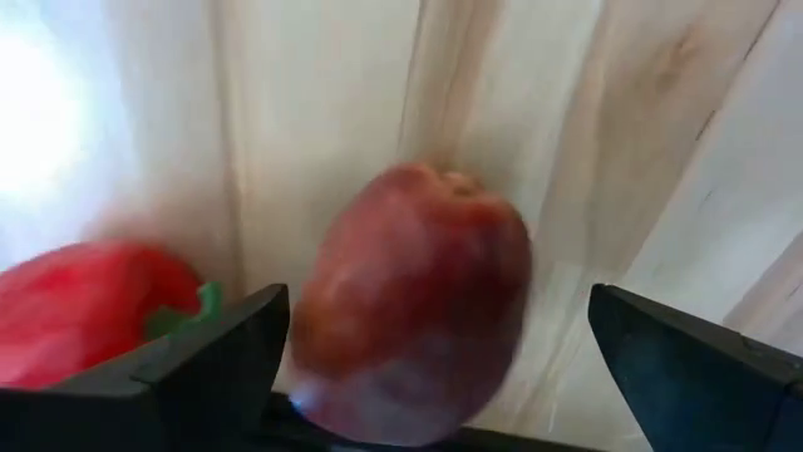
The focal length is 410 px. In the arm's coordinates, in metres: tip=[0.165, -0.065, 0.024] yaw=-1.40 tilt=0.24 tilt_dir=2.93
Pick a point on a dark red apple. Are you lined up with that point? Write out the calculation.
Dark red apple: pixel (408, 313)
Going straight down, the gripper lands at: (444, 221)
Gap right in the picture: about -0.009 m
Gap up in the picture: about 0.004 m
Picture right, in the arm's axes = (cos(yaw), sin(yaw)) = (cos(-1.40), sin(-1.40)) = (0.170, -0.985)
Picture up, in the arm's axes = (-sin(yaw), cos(yaw)) = (0.985, 0.170)
Move = gap right * picture right + gap up * picture up = -0.009 * (0.170, -0.985) + 0.004 * (0.985, 0.170) = (0.002, 0.010) m
Goal = tip + move = (0.165, -0.065) + (0.002, 0.010) = (0.167, -0.055) m
Length of the move = sqrt(0.002^2 + 0.010^2) = 0.010 m
Lined up (within 0.02 m)? 0.010 < 0.02, so yes
